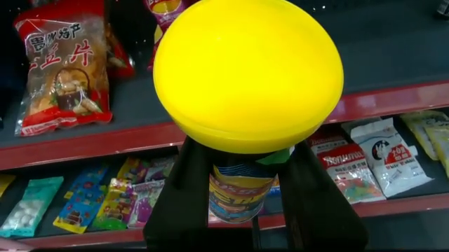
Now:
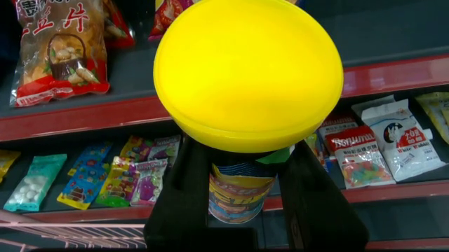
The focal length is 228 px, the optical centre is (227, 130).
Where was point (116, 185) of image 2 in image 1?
[114, 207]
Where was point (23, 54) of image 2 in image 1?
[30, 87]
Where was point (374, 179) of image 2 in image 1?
[365, 195]
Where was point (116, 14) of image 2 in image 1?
[117, 46]
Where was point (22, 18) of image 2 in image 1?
[30, 53]
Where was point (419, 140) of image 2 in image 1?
[405, 156]
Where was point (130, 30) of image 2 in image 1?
[130, 60]
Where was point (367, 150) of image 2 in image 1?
[358, 168]
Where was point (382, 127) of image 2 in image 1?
[370, 144]
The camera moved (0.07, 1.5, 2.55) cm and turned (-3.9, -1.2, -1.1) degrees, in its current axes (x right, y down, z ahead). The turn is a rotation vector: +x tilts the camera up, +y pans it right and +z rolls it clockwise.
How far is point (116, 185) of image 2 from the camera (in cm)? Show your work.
In image 1: (114, 207)
Lens distortion: small
With the camera's turn undone = (114, 207) rotated by (3.9, 1.2, 1.1) degrees = (121, 187)
Parallax in x = 121 - 116 = 5 px, too small to triangulate
Estimated depth: about 71.0 cm
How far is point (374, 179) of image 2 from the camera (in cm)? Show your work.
In image 1: (365, 195)
Lens distortion: small
With the camera's turn undone = (365, 195) rotated by (3.9, 1.2, 1.1) degrees = (368, 182)
Parallax in x = 368 - 374 = -6 px, too small to triangulate
Estimated depth: about 60.7 cm
